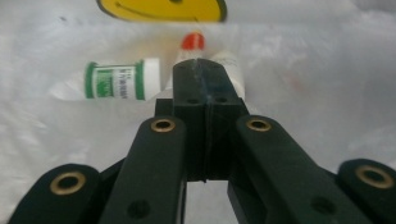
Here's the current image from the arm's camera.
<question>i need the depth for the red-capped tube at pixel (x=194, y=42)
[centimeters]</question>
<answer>28 cm</answer>
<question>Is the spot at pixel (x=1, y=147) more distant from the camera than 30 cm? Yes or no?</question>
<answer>No</answer>
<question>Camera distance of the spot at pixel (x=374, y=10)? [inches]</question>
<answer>13 in</answer>
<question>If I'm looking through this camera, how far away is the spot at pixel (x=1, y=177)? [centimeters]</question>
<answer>18 cm</answer>
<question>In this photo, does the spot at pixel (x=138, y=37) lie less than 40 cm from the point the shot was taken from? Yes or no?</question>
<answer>Yes</answer>
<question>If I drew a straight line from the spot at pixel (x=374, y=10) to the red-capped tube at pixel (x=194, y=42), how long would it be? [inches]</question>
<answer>9 in</answer>
